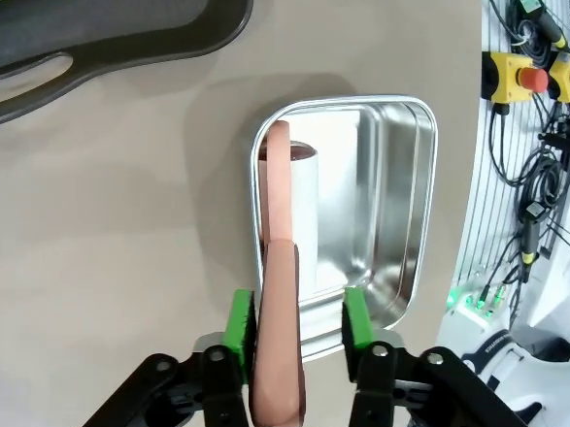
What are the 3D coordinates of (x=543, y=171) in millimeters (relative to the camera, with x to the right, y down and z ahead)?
(562, -93, 621)

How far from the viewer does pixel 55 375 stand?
9.24 inches

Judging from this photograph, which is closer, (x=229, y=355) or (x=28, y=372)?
(x=229, y=355)

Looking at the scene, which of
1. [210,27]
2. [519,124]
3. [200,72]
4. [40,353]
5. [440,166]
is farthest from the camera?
[519,124]

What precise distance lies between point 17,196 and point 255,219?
158mm

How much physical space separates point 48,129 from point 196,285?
152 millimetres

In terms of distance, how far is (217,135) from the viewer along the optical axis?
0.721 feet

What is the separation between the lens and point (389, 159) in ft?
0.853

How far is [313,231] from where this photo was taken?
0.218 m

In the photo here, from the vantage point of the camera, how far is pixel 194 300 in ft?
0.851

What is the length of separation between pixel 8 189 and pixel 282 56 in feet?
0.655

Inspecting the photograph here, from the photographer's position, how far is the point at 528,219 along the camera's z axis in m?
0.606

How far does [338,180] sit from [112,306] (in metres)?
0.196

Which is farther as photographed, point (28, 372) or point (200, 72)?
point (28, 372)

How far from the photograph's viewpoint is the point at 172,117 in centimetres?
20.5

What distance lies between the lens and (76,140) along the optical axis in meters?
0.186

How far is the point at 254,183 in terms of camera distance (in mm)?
182

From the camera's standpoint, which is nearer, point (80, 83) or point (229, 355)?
point (229, 355)

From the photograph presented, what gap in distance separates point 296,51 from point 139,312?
0.219 m

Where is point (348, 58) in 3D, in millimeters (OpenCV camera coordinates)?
(44, -110, 232)

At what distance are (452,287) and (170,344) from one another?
1.840 feet

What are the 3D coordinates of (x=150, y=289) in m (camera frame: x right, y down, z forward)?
(-0.099, 0.056, 0.242)

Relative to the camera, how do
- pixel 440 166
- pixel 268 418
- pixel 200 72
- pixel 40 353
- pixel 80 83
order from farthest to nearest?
1. pixel 440 166
2. pixel 40 353
3. pixel 200 72
4. pixel 80 83
5. pixel 268 418
